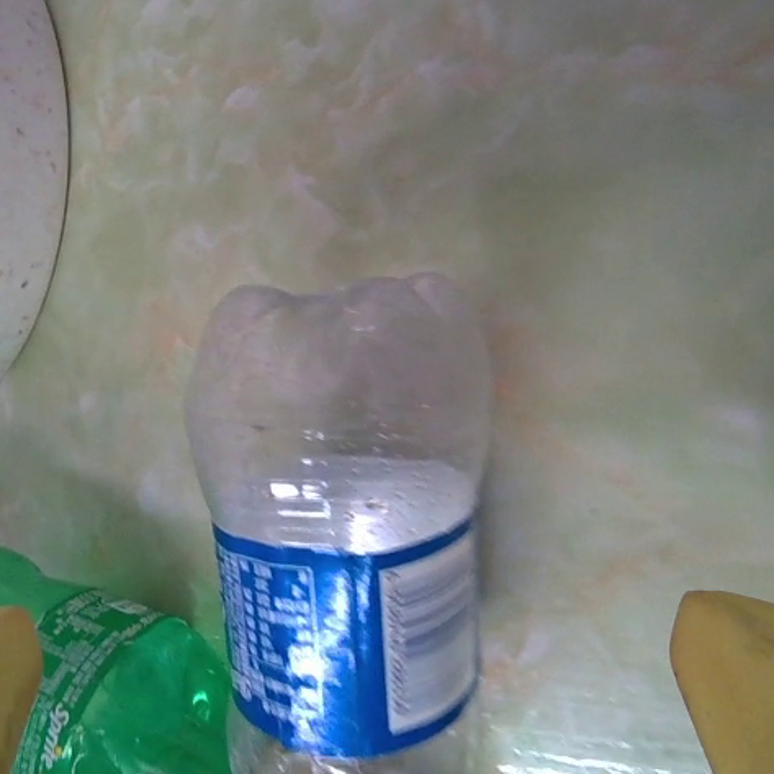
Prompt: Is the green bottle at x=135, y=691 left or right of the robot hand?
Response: Left.

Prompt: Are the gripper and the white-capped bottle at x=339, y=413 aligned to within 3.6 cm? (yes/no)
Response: Yes.

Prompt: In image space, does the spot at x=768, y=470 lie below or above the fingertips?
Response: Above.

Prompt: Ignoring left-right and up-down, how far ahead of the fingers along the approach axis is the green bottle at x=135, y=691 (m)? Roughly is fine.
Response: ~0.05 m.

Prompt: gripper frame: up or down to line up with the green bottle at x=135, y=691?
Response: Down.

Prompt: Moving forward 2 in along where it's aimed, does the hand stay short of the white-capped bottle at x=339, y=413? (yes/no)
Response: No.

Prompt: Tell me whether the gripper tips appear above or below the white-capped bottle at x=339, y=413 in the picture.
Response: Below.

